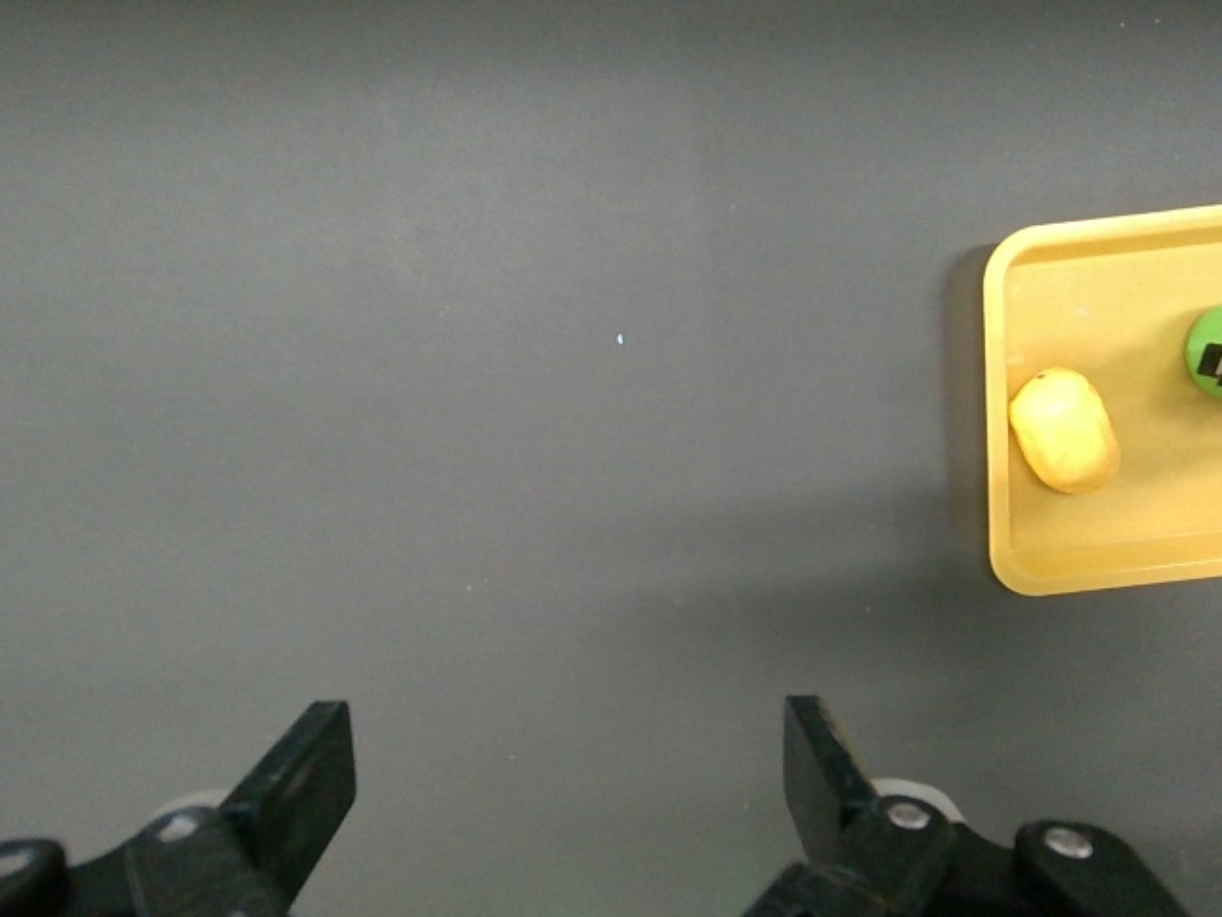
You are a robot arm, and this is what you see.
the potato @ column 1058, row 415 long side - 9 centimetres
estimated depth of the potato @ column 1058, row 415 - 51 centimetres
